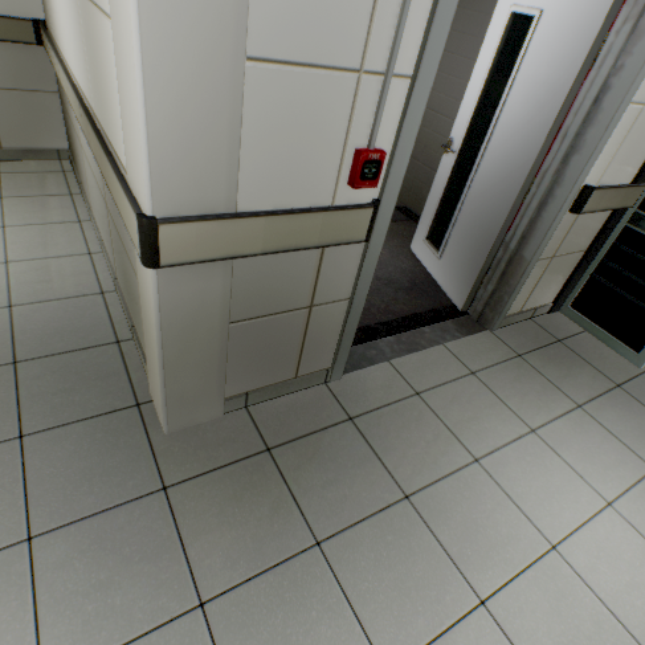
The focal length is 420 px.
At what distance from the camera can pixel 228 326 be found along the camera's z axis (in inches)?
71.6

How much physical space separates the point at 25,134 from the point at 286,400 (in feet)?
12.1

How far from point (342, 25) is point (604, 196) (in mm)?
2282

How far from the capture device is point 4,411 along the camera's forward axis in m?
1.99

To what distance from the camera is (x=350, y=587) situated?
168 centimetres

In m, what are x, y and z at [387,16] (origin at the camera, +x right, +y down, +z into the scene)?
(0.21, -0.98, 1.37)

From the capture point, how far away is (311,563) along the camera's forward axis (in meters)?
1.73

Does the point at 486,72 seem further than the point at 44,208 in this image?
No

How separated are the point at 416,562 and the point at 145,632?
108 cm

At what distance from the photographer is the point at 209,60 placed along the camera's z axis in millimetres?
1163

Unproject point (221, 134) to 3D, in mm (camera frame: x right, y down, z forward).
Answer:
(-310, -576, 1302)

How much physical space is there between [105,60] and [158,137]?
2.16 feet

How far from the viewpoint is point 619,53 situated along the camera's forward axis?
2.21 metres

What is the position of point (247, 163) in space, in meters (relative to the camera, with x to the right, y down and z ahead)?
(-0.26, -0.54, 1.43)

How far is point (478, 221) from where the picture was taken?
314 cm

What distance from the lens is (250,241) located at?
1.57m

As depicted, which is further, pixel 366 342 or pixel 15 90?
pixel 15 90

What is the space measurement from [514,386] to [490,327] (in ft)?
1.87

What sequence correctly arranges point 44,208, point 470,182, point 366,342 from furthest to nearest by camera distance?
1. point 44,208
2. point 470,182
3. point 366,342

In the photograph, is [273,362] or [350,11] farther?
[273,362]

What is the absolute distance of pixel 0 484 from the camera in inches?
68.3

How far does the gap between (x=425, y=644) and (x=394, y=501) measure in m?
0.56

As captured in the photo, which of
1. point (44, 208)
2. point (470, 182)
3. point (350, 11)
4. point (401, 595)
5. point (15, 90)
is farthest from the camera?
point (15, 90)
